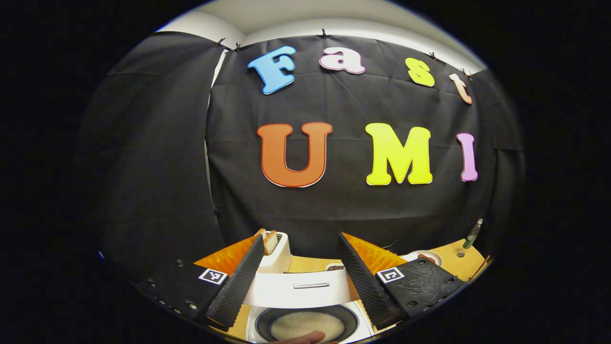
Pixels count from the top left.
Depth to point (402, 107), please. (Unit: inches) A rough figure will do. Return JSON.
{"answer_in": 20}

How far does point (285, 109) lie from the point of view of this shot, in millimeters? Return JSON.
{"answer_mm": 577}

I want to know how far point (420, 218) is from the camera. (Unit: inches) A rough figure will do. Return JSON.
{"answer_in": 20}

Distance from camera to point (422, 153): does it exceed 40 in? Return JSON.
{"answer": false}

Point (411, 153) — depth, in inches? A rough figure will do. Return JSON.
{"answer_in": 20}

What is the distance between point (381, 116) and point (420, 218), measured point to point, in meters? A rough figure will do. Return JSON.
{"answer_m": 0.54}

